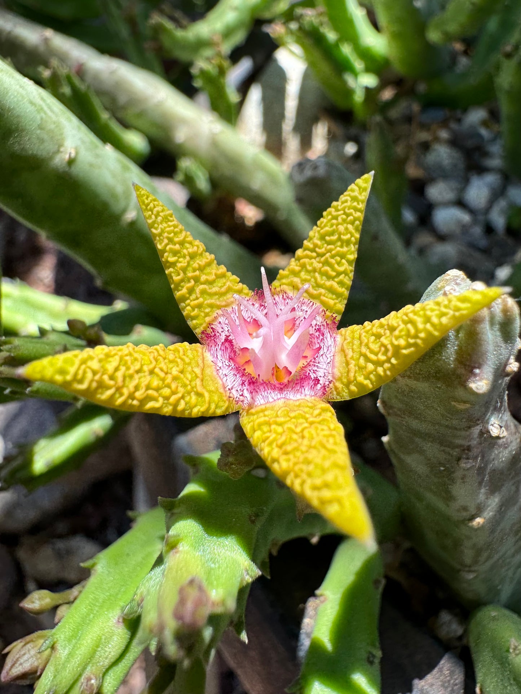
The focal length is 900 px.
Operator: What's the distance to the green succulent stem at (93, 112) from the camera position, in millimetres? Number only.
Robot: 101
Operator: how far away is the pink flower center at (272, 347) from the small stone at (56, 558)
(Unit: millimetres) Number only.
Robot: 55
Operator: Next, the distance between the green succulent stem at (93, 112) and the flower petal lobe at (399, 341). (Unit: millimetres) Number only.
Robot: 55
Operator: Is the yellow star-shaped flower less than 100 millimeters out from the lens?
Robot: yes
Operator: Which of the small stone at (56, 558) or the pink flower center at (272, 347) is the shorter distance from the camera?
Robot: pink flower center
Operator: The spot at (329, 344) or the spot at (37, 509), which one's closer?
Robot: spot at (329, 344)
